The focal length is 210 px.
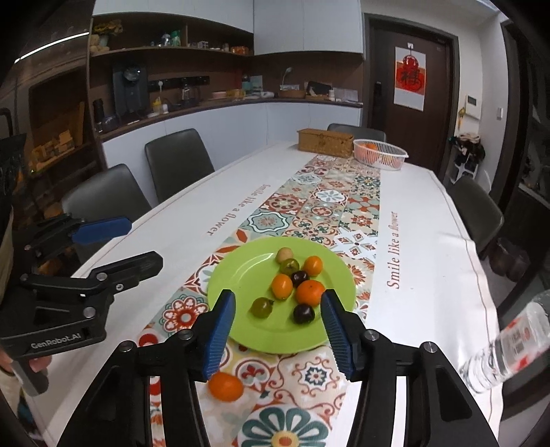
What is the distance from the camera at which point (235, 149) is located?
1.540m

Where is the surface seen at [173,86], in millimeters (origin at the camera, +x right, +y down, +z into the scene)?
(-811, -1161, 1180)

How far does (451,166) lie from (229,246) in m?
2.188

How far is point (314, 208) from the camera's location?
1.689 ft

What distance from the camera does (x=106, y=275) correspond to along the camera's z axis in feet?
0.307

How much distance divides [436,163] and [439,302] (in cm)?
221.0

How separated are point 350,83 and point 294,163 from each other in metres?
1.507

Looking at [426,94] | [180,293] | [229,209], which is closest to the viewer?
[180,293]

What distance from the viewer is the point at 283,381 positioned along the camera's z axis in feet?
0.682

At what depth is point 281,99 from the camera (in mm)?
1678

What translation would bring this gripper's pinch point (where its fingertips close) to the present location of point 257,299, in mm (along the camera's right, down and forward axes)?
(-30, 48, 147)

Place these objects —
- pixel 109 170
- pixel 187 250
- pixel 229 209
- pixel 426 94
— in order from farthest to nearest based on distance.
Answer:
pixel 426 94 > pixel 109 170 > pixel 229 209 > pixel 187 250

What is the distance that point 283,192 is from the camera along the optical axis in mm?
592

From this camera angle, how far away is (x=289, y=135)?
185.8 cm

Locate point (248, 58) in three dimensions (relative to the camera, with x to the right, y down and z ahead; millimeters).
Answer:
(-320, -1876, 1628)

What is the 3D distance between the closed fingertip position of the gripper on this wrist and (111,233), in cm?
15.3

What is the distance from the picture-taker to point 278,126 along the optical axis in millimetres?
1838

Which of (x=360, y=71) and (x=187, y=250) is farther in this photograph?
(x=360, y=71)

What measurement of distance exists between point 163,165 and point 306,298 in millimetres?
1001

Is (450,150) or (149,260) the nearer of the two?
(149,260)

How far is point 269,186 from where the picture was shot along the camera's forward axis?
0.622 m

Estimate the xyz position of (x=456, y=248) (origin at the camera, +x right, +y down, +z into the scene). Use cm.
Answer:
(43.4, 2.8, 38.1)

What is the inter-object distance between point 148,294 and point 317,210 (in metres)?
0.411

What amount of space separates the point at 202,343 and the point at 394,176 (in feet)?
2.795

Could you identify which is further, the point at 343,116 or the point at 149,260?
the point at 343,116

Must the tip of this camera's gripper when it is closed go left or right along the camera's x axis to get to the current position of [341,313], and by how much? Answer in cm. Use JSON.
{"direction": "right", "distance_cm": 3.0}

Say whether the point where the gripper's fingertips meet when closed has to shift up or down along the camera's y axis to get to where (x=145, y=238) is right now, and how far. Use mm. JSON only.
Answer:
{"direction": "up", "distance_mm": 33}
